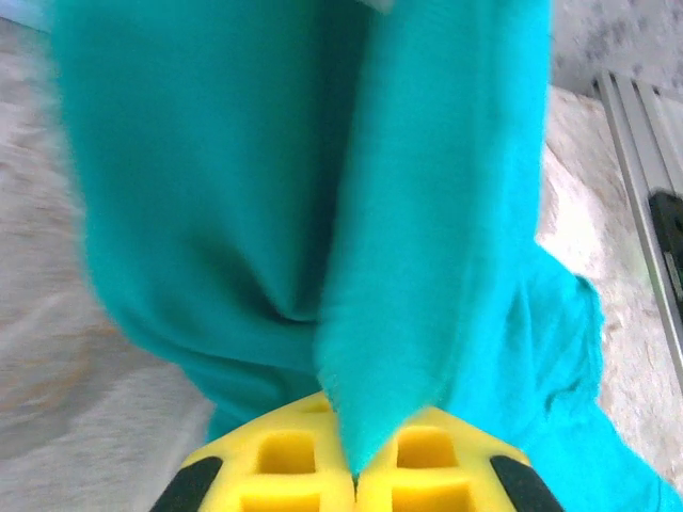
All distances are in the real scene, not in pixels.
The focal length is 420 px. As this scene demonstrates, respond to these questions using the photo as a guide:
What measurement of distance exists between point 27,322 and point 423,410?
0.233m

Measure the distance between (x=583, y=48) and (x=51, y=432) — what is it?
626mm

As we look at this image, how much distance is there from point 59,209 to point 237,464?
0.869ft

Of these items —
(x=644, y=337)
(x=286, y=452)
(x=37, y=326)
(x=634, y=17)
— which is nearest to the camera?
(x=286, y=452)

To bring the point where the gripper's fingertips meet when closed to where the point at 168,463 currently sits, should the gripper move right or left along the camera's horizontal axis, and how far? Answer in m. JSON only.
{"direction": "left", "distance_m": 0.087}

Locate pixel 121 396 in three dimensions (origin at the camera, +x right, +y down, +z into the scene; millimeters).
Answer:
(-114, 71, 210)

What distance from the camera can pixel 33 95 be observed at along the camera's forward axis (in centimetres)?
30.7

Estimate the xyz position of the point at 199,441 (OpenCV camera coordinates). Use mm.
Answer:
(-73, 91, 206)

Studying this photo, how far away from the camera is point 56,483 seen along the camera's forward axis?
0.185 meters

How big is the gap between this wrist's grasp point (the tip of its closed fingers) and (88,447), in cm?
16.9

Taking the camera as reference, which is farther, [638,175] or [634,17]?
[634,17]

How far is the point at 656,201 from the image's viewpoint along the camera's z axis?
38.2 cm

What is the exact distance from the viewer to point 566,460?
0.229 m

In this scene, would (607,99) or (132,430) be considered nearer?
(132,430)

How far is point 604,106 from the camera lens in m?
0.480

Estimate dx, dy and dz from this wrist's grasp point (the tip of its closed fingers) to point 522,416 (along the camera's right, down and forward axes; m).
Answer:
(0.098, 0.055, 0.141)

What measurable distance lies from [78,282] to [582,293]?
0.324 metres

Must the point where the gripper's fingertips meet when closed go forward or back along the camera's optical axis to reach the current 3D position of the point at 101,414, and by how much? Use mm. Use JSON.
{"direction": "forward", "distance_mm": 111}

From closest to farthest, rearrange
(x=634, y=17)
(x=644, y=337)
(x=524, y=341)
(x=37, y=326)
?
(x=37, y=326) → (x=524, y=341) → (x=644, y=337) → (x=634, y=17)

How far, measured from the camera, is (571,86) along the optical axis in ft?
1.776

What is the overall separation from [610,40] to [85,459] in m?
0.633

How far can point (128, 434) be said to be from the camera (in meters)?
0.201

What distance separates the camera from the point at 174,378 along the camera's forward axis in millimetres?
220

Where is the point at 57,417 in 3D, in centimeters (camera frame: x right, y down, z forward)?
(-13.9, 7.7, 19.9)

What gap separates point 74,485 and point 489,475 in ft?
0.673

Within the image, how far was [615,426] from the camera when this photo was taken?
255mm
